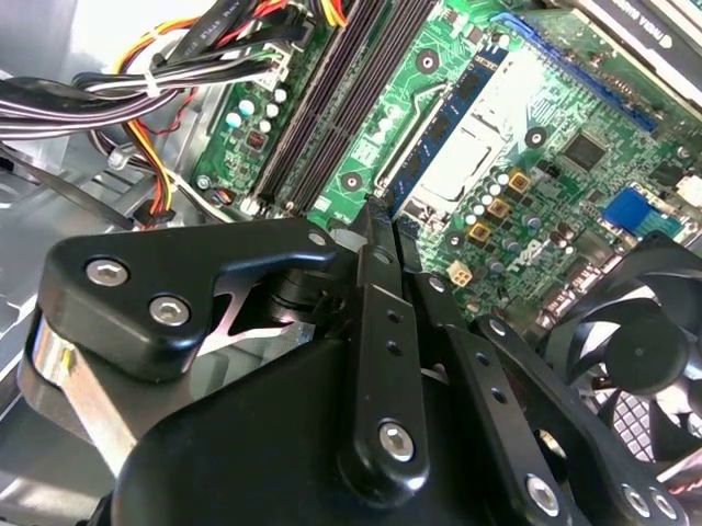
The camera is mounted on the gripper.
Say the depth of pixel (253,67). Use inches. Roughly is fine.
7 inches

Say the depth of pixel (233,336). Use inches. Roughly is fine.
4 inches

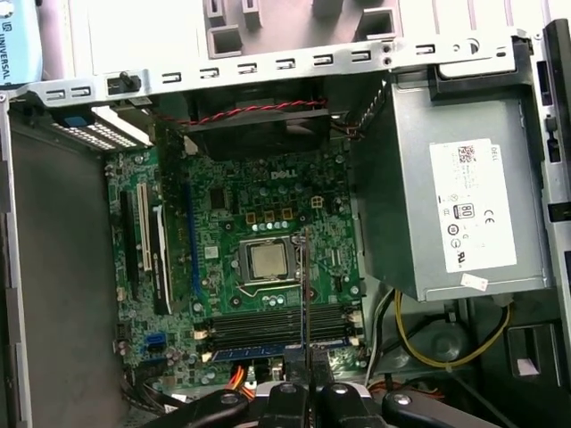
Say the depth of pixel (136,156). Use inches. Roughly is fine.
14 inches

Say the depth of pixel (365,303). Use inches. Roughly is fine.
14 inches

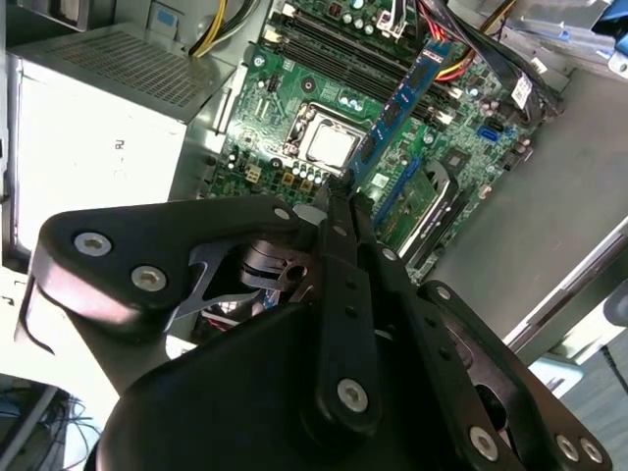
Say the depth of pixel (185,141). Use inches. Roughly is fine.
8 inches

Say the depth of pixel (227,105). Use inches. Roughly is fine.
13 inches

